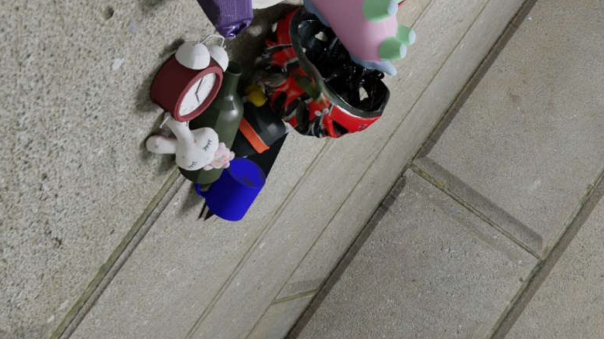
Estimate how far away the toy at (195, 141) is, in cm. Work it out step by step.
Edges: (147, 139), (229, 164)
Actual size: about 12.3 cm
Size in pixels = sqrt((229 - 147)^2 + (164 - 139)^2) = 86 px
Focal length: about 710 px
Distance from the camera = focal length * actual size / size in pixels = 710 * 12.3 / 86 = 101.5 cm
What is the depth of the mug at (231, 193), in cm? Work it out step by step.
Edges: (207, 210), (263, 170)
Actual size: about 12.0 cm
Size in pixels = sqrt((263 - 207)^2 + (210 - 170)^2) = 69 px
Distance from the camera = focal length * actual size / size in pixels = 710 * 12.0 / 69 = 123.5 cm
